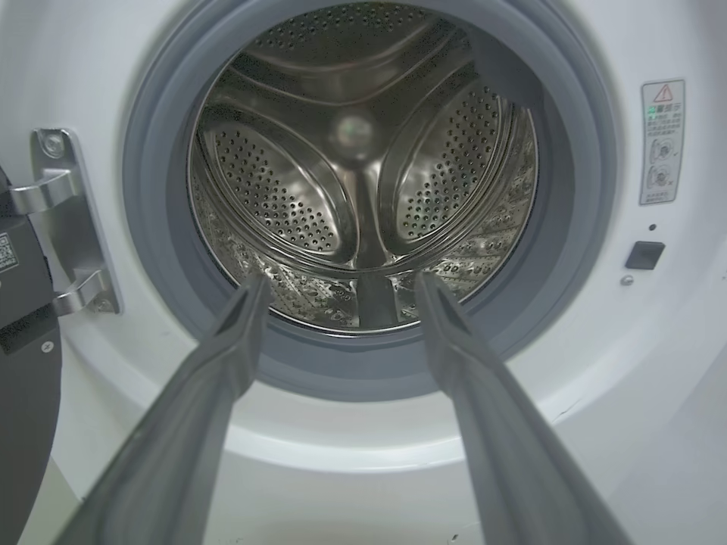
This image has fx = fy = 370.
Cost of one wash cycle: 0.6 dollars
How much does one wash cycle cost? 0.6 dollars
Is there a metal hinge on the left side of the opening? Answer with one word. Yes
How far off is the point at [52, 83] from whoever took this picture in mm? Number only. 211
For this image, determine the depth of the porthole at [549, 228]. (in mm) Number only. 298
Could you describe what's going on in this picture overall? A white front-loading washing machine stands with its door swung open to the left, showing an empty, shiny metal drum with a grey rubber seal around the opening. Two grey gripper fingers reach in from the bottom of the view toward the drum. A small label with a red warning triangle is stuck to the right of the opening.
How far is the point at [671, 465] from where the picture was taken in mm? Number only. 676
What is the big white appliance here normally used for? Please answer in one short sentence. It is used for washing clothes and other laundry.
